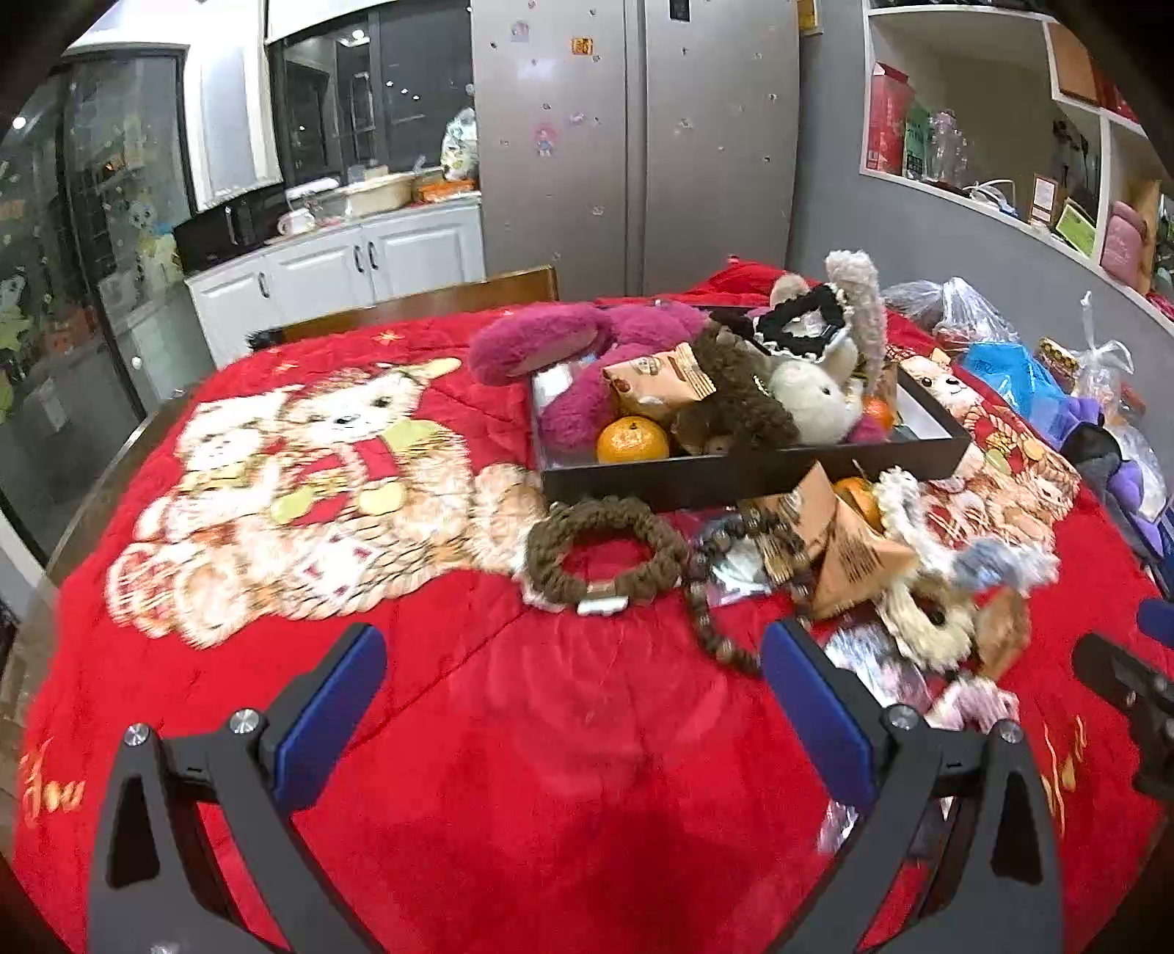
Query: which one is shorter in length in real life, the brown braided scrunchie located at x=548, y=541 or the tan snack packet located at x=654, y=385?
Result: The tan snack packet
Query: From the tan snack packet located at x=654, y=385 to the pink plush toy located at x=532, y=339: what is the 3D move in camera-relative left/right, up/down and forward/back?
Result: 6.6 centimeters to the left; 3.3 centimeters up; 2.2 centimeters forward
Query: Hey, how would you shift the brown braided scrunchie located at x=548, y=541 so it ends up where the tan snack packet located at x=654, y=385 is? Use the camera's left/right, up/down and forward/back.
Result: 5.3 centimeters to the right; 7.8 centimeters up; 2.6 centimeters forward
